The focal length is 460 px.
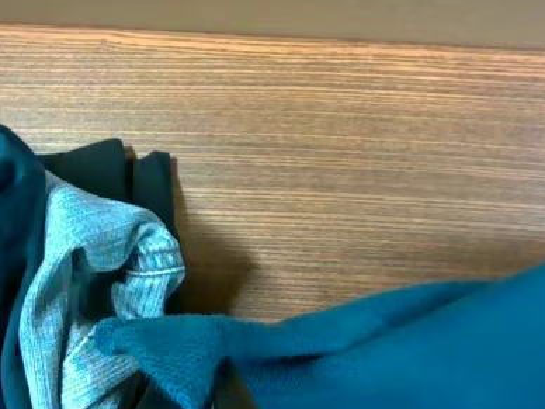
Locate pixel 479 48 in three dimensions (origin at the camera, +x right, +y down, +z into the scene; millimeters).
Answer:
(126, -96, 301)

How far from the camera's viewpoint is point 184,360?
0.080 metres

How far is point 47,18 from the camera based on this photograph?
280 mm

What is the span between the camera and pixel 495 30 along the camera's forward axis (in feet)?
0.934

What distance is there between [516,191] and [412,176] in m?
0.058

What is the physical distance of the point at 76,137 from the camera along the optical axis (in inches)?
10.66

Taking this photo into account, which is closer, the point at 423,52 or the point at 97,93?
the point at 97,93

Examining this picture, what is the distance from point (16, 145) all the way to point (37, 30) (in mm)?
184

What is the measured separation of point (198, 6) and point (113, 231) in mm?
171

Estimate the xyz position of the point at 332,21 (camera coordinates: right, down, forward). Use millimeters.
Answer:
(35, -109, 280)

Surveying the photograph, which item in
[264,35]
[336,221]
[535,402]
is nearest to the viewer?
[535,402]

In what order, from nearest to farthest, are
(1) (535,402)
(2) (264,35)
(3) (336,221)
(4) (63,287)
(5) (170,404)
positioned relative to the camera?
(5) (170,404)
(4) (63,287)
(1) (535,402)
(3) (336,221)
(2) (264,35)

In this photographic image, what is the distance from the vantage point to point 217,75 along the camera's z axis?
0.286 metres

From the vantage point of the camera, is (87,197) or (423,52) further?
(423,52)

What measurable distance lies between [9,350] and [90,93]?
184 mm

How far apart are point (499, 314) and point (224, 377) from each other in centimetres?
18.3

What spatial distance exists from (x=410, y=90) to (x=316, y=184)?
0.084m

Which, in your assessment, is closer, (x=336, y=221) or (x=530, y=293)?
(x=530, y=293)

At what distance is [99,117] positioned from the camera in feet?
0.901

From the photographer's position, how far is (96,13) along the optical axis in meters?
0.275

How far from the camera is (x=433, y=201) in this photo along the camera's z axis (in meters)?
0.276

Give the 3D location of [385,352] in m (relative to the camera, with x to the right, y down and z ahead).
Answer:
(0.048, 0.064, 0.208)

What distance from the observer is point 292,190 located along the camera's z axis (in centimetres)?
27.2
